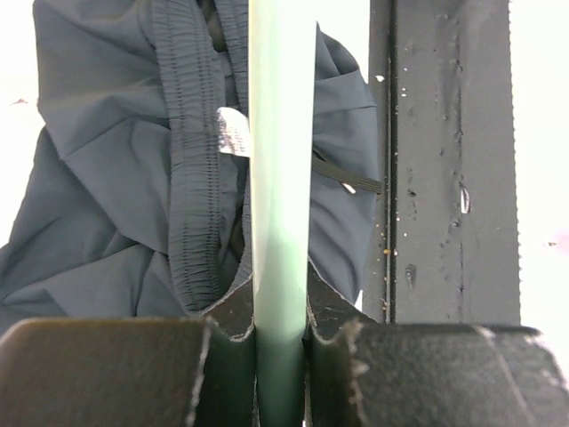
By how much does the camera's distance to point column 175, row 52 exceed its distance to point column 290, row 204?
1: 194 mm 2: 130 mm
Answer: 1
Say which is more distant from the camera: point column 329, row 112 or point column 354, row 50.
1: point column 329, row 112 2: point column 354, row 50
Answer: 2
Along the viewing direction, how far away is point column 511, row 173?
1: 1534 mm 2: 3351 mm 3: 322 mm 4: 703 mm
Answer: 3
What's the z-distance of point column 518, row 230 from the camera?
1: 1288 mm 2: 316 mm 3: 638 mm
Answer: 2
